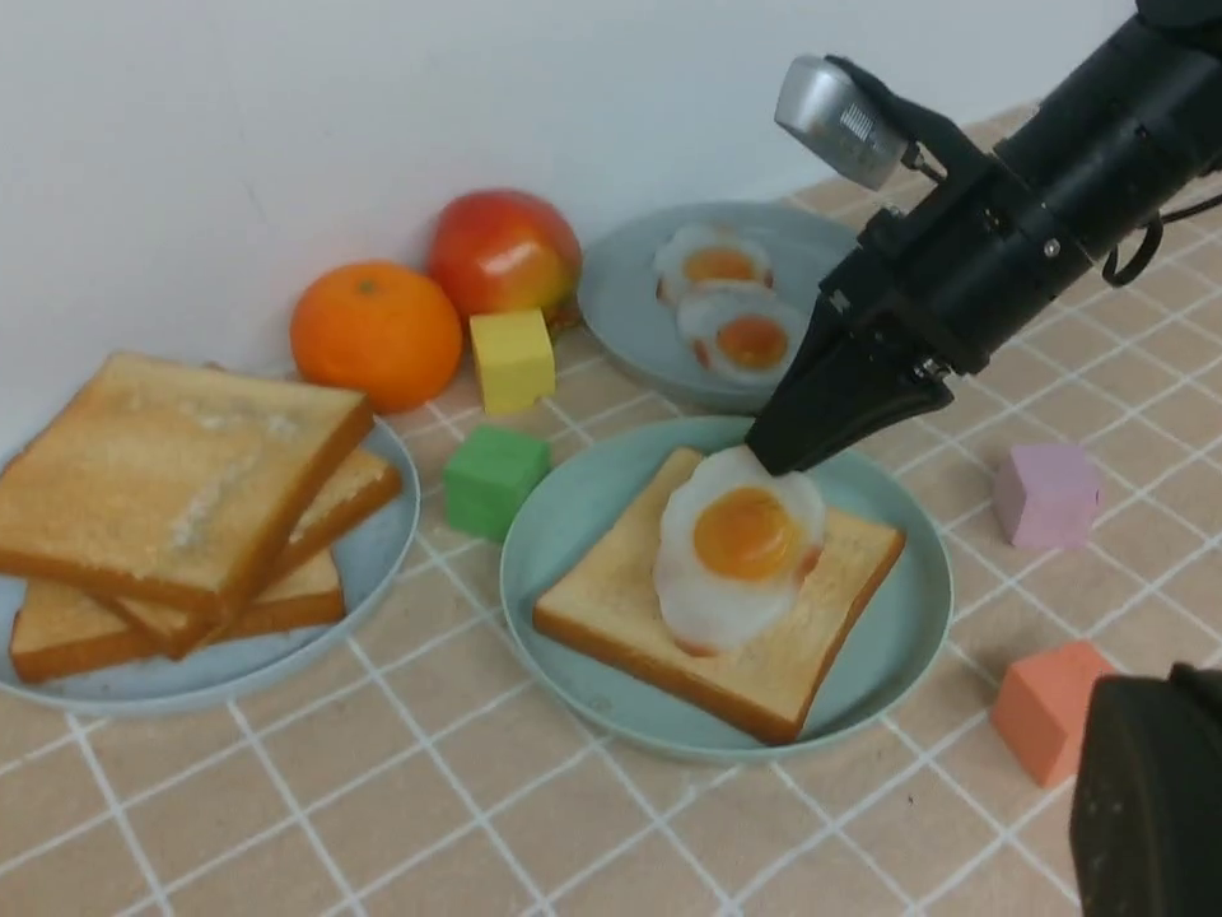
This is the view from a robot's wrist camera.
Question: Identify the smaller object in real life: the red apple or the green block located at [497, 466].
Answer: The green block.

Question: To land on the green block located at [497, 466], should the red apple move up or down on screen?
Answer: Down.

Question: When the red apple is moved to the green plate located at [593, 485], is the motion up or down in the image?
Answer: Down.

Question: Check this for me: is the yellow block located at [514, 358] narrower than 0.026 metres?
Answer: No.

Question: How do I get the red apple located at [503, 263] to the location of the yellow block located at [514, 358]? Answer in camera directions: left/right, up/down, forward/back. Round it.
Answer: Right: 0.01 metres / down: 0.05 metres / back: 0.01 metres.

